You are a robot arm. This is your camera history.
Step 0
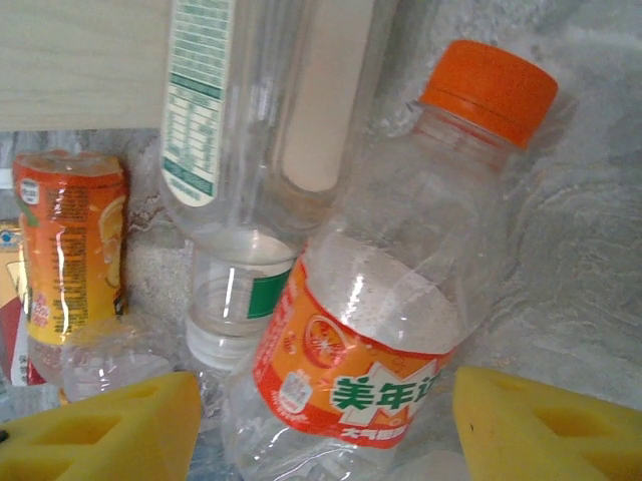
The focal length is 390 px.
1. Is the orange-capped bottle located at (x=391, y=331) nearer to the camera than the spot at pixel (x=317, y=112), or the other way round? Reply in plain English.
The orange-capped bottle located at (x=391, y=331) is in front.
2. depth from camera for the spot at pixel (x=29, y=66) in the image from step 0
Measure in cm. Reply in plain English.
It's about 12.9 centimetres away.
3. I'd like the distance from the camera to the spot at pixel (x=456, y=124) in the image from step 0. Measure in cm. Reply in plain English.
About 9.7 centimetres.
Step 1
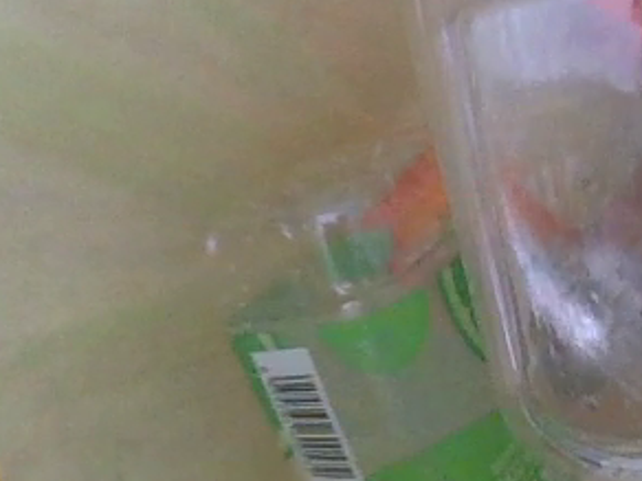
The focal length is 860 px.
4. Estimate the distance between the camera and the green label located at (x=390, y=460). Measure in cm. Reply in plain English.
18.1 centimetres.
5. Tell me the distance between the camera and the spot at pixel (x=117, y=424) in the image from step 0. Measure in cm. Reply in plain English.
The camera is 6.7 centimetres from the spot at pixel (x=117, y=424) in the image from step 0.
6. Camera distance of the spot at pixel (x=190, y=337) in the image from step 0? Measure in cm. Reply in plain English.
Somewhere near 16.5 centimetres.
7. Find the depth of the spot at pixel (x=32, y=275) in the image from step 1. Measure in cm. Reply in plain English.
That's 17.7 centimetres.
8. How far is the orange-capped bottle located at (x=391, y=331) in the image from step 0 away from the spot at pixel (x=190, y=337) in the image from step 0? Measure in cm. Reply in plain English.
The distance is about 10.2 centimetres.
